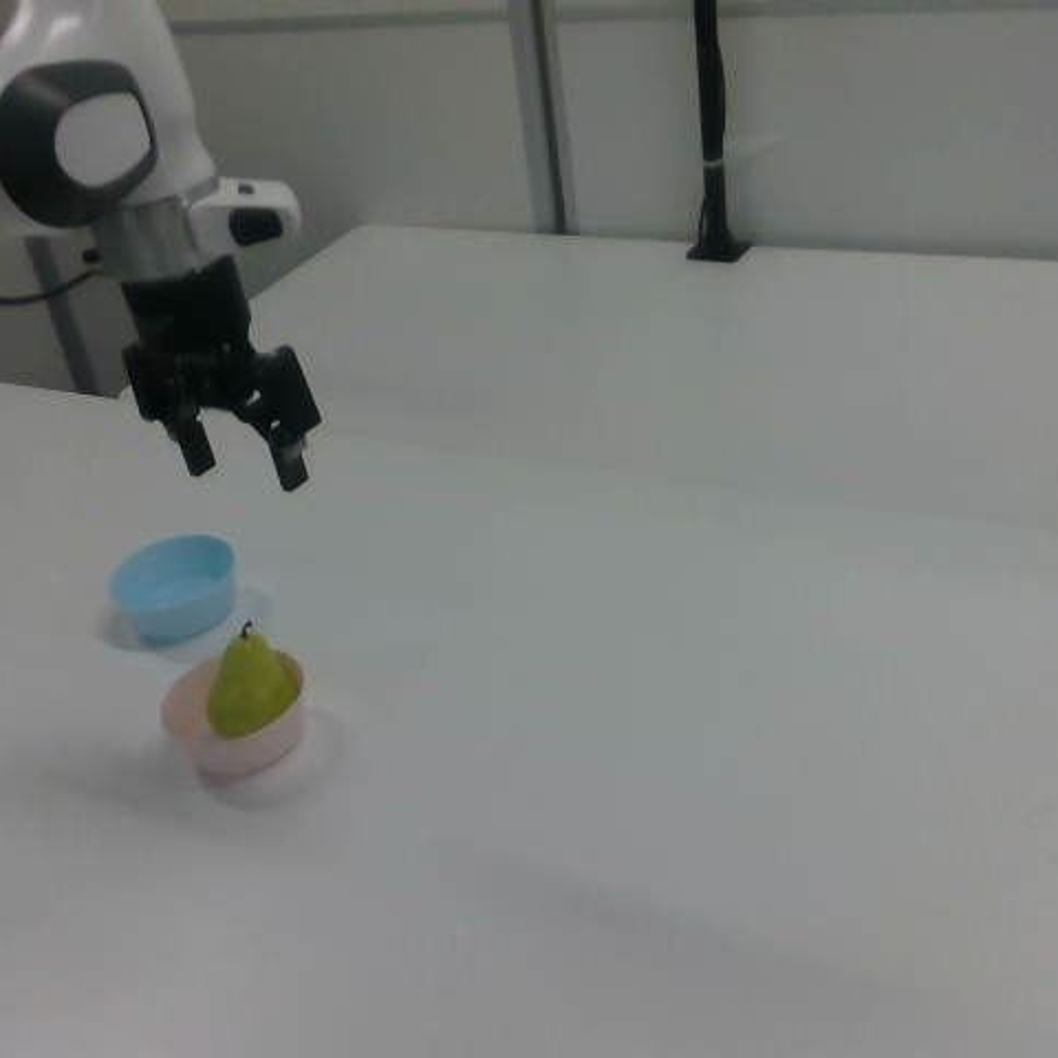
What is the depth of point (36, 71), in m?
0.729
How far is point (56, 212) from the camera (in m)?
0.744
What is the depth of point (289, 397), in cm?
89.1
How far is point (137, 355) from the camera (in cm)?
94.1
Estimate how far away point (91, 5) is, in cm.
76.5
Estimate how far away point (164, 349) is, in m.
0.879
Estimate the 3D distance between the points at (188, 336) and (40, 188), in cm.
16.1
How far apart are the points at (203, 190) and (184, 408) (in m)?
0.170
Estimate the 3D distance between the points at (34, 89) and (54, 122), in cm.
2.1
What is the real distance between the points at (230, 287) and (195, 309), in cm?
3.1
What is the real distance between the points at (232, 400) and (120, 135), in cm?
20.0
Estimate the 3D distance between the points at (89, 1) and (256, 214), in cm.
15.5
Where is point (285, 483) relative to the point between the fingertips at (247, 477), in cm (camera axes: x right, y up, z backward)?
3.4, -0.6, 3.7
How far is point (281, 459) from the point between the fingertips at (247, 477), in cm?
5.7
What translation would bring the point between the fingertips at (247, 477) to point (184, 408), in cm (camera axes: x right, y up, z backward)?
-4.1, 4.7, 2.2
